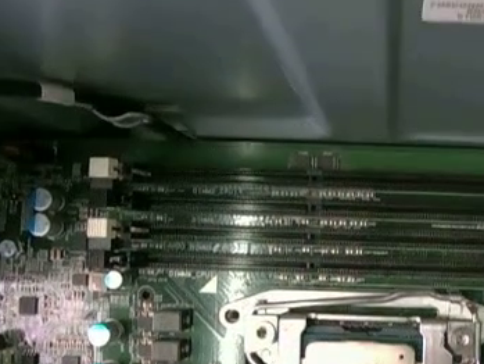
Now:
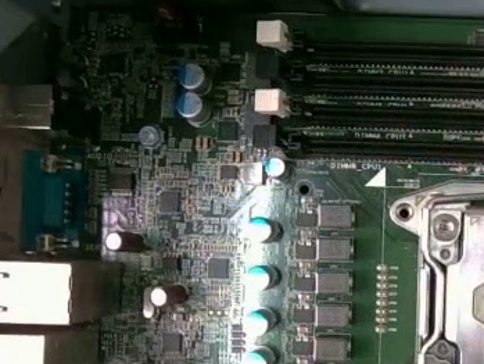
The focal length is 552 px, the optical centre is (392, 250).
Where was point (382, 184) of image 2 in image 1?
[213, 290]
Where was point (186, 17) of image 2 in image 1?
[42, 141]
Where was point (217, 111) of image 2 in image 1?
[69, 226]
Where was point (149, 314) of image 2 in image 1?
out of view
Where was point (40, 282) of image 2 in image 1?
out of view
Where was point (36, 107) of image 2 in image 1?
out of view
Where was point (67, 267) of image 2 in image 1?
out of view
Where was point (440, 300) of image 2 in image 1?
out of view
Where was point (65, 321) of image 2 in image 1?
out of view
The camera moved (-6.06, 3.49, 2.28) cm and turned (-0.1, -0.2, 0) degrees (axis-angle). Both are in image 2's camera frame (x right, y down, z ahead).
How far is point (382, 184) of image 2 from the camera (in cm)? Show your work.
Match in image 1: (213, 290)
Lens distortion: small
Without the rotation = (213, 290) rotated by (0.1, 0.2, 0) degrees = (215, 289)
Shift in x = 215 − 382 = -167 px
Pixels from centre = 215 − 392 = -177 px
Depth = (focal length × move right − pixels from centre × move ahead) / shift = (552 × (-6.06) − (-177) × 2.28) / (-167) = (-3345.12 − (-403.56)) / (-167) = -2941.56 / (-167) = 17.6 cm
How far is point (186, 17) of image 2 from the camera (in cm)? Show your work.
Match in image 1: (42, 141)
Lens distortion: small
Without the rotation = (42, 141) rotated by (0.1, 0.2, 0) degrees = (45, 140)
Shift in x = 45 − 186 = -141 px
Pixels from centre = 45 − 392 = -347 px
Depth = (focal length × move right − pixels from centre × move ahead) / shift = (552 × (-6.06) − (-347) × 2.28) / (-141) = (-3345.12 − (-791.16)) / (-141) = -2553.96 / (-141) = 18.1 cm
